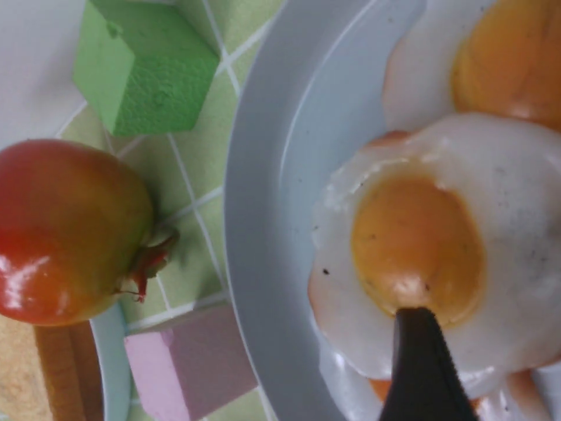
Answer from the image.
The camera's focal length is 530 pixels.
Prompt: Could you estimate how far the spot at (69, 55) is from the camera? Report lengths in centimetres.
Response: 23.8 centimetres.

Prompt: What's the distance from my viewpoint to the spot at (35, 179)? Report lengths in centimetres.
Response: 20.8 centimetres.

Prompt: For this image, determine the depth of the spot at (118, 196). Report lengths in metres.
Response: 0.222 metres.

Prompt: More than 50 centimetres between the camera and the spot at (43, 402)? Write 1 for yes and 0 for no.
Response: 0

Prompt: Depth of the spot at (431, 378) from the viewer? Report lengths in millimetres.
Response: 87 millimetres.

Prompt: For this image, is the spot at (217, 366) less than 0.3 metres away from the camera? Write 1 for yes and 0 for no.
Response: 1

